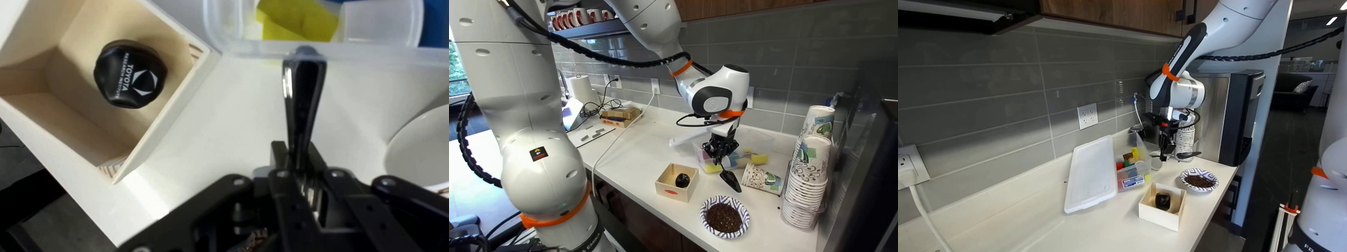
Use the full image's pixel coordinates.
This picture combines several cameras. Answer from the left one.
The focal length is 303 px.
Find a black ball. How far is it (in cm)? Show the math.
Location: (130, 74)
Endpoints: (120, 107), (138, 43)
Apparent span = √((138 − 120)² + (107 − 43)²) = 66 px
Actual span ≈ 5.2 cm
Distance = focal length × actual span / apparent span = 303 × 5.2 / 66 = 23.9 cm
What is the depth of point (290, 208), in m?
0.10
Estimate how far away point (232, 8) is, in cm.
27.0
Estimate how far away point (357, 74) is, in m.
0.28
